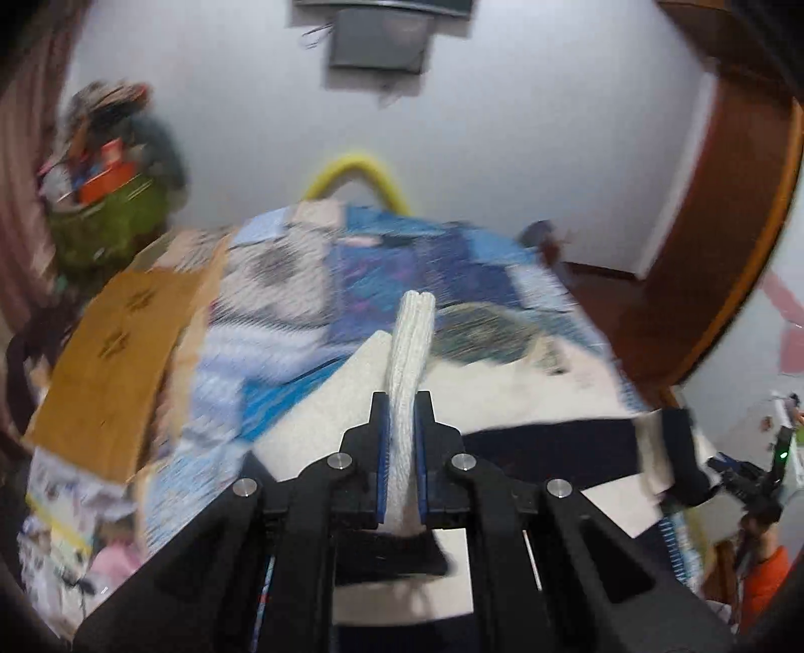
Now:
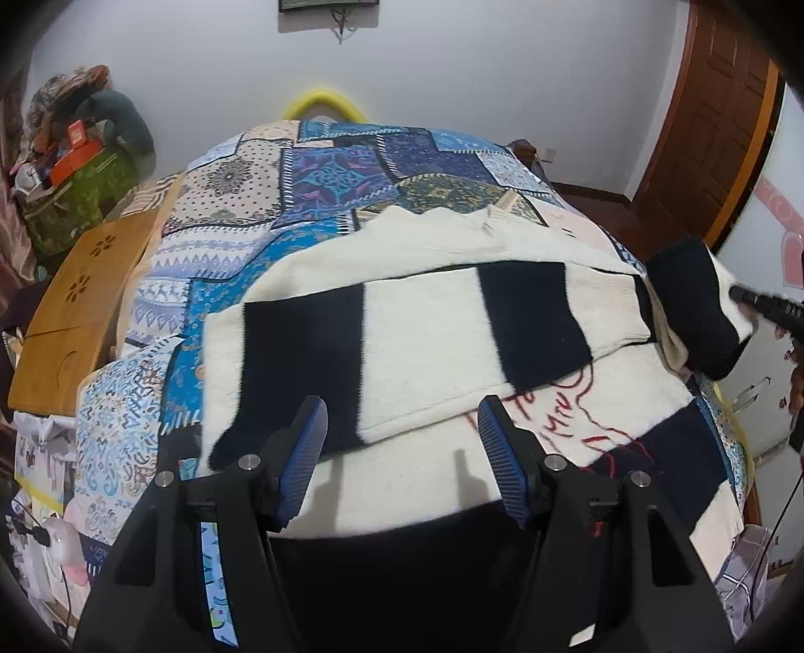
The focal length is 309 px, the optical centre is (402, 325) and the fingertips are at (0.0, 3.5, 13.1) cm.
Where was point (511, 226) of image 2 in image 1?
[539, 383]
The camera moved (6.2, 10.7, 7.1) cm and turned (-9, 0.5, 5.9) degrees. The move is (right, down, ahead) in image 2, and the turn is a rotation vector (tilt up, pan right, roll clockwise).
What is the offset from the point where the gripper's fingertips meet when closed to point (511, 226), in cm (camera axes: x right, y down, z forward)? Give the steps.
Same point in image 1: (539, 383)
Lens distortion: too large to triangulate
Depth: about 30.9 cm
Right of the camera: about 11.8 cm
Down from the camera: about -10.7 cm
Offset = (right, down, depth) - fingertips = (11.8, -10.7, 30.9) - (0.0, 3.5, 13.1) = (11.8, -14.2, 17.8) cm
If I closed now, would that point be between the fingertips? no
